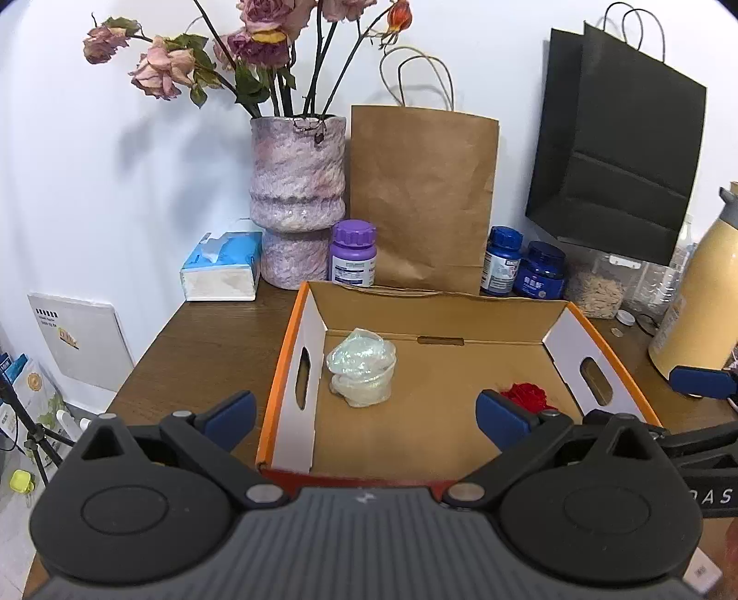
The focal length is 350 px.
Question: Find the distance between the point at column 465, row 98 and the camera. In meters, please. No need to be exact. Format: JSON
Answer: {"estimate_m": 0.42}

Question: How far apart, point to point, are the point at column 235, row 221 and the point at column 535, row 458? In meters, please. No need to be exact. Format: JSON
Answer: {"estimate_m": 0.53}

Question: Which lies at a shorter distance from the camera: the point at column 568, row 88 or the point at column 628, row 317? Format: JSON
Answer: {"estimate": "point at column 568, row 88"}

Question: Which is at less depth: the point at column 247, row 278 or the point at column 644, row 282? Format: JSON
Answer: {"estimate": "point at column 247, row 278"}

Question: I'm checking: the point at column 235, row 221 further than 0.6m from the camera? Format: JSON
Answer: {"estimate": false}

Question: distance camera the point at column 535, row 458
In meters, please. No need to be exact. Format: JSON
Answer: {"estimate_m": 0.07}

Question: Give the 3D distance separating the point at column 465, row 98 and the point at column 628, row 317. In meters, please. No need to be exact. Format: JSON
Answer: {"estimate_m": 0.46}

